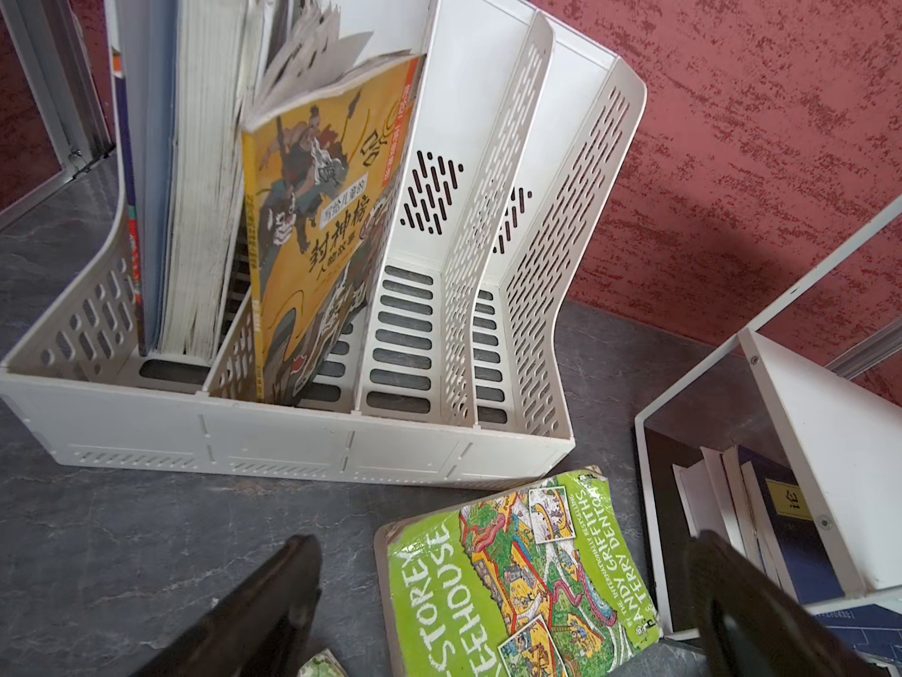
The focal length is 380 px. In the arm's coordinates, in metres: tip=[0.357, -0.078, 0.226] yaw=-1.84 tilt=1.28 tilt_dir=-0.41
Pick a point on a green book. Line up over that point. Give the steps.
Green book: at (513, 590)
Going straight down, the gripper lands at: (363, 660)
Offset right in the picture ≈ 0.090 m
Offset up in the picture ≈ 0.038 m
Picture right, in the arm's axes = (cos(yaw), sin(yaw)) = (cos(-1.84), sin(-1.84)) = (-0.266, -0.964)
Picture up, in the arm's axes = (-sin(yaw), cos(yaw)) = (0.964, -0.266)
Move = offset right * picture right + offset up * picture up = 0.090 * (-0.266, -0.964) + 0.038 * (0.964, -0.266) = (0.013, -0.097) m
Goal = tip + move = (0.357, -0.078) + (0.013, -0.097) = (0.370, -0.175) m
Distance to move = sqrt(0.013^2 + (-0.097)^2) = 0.098 m
Lined up to begin with (within 0.02 m)? 0.098 >= 0.02, so no
